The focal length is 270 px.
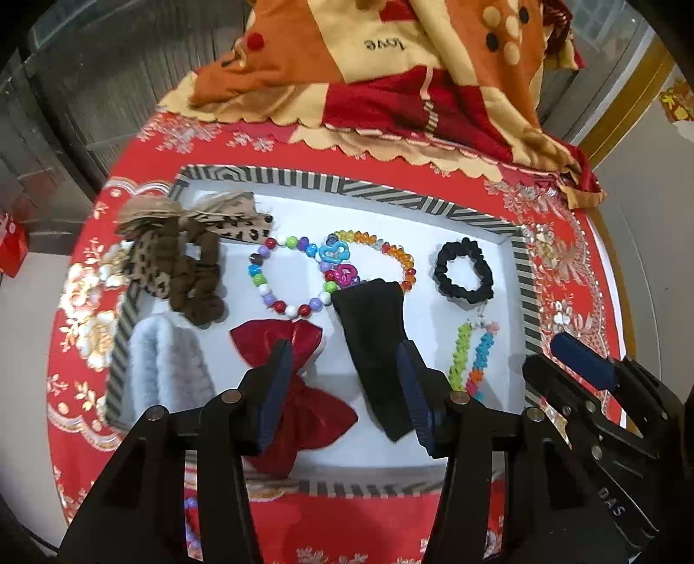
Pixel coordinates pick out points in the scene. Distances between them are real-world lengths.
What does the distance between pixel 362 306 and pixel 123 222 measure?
18.6 centimetres

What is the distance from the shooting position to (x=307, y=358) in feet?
0.56

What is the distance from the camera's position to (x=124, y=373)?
14.3 centimetres

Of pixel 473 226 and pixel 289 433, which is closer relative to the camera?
pixel 289 433

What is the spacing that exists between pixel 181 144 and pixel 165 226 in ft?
0.55

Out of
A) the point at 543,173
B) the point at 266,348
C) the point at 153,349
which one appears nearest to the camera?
the point at 153,349

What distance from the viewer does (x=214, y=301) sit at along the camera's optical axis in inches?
7.11

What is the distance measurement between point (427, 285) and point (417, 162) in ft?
0.50

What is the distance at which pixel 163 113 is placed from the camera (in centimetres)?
26.3

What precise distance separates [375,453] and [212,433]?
0.486ft

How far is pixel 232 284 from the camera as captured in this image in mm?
198

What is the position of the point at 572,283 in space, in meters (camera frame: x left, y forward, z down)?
(-0.302, 0.257, -0.001)

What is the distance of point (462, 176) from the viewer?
28.6 cm

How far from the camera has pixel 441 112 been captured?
0.29m

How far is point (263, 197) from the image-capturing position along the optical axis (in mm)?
230

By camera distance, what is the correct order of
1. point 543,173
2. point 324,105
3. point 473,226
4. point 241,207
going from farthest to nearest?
point 543,173, point 324,105, point 473,226, point 241,207

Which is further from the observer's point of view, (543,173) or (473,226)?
(543,173)

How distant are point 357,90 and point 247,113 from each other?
13.9 centimetres

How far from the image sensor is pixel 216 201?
188 mm

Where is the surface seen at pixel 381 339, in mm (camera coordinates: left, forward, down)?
(-25, 170, 36)

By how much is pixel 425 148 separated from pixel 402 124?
0.141 ft

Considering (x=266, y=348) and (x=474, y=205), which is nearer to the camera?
(x=266, y=348)

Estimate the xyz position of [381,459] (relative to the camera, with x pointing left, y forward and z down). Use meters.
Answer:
(-0.028, 0.166, 0.130)
